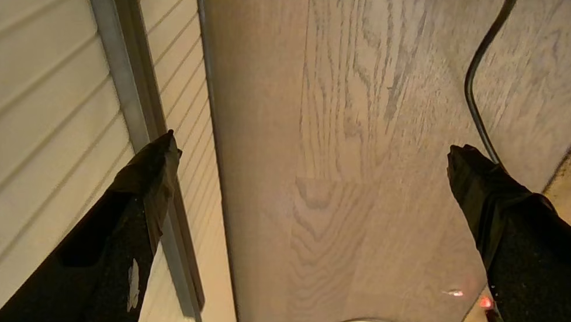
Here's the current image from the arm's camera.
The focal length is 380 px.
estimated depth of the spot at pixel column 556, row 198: 551 millimeters
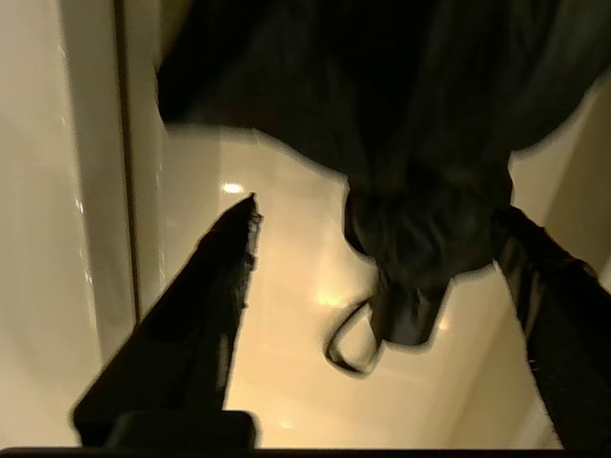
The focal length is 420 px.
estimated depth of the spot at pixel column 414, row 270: 176 millimeters
